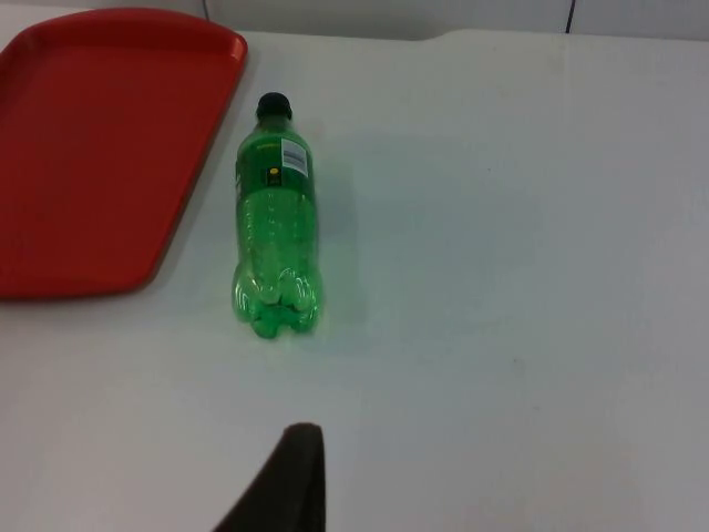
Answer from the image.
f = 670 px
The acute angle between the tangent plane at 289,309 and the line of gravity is 32°.
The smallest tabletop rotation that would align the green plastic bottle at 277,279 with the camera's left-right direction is 87°.
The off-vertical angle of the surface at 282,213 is 71°.
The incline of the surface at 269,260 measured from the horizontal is 30°.
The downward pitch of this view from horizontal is 48°.
